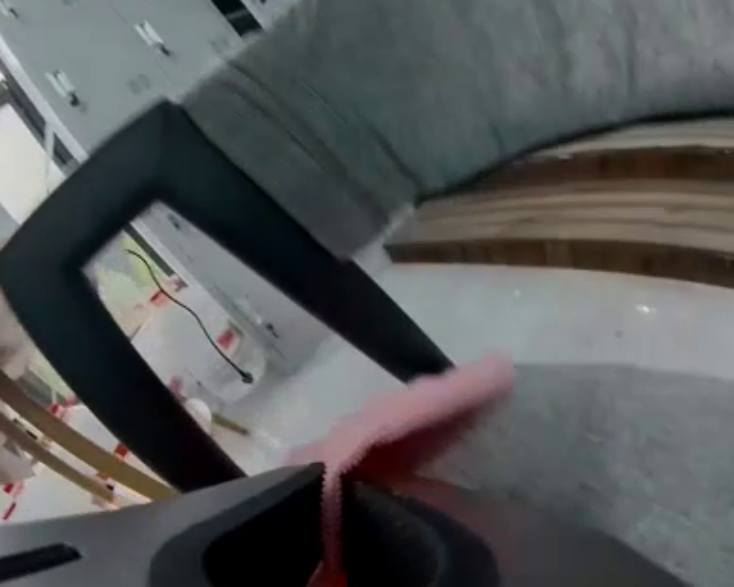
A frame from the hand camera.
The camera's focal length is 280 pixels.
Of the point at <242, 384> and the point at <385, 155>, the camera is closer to the point at <385, 155>.
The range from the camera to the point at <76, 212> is 85 mm.
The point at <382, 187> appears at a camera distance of 135 mm.
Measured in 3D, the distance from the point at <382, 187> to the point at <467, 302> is 724 mm.
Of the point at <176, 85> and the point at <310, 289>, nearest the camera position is the point at <310, 289>.
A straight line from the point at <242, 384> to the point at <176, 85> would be 1021 mm long.
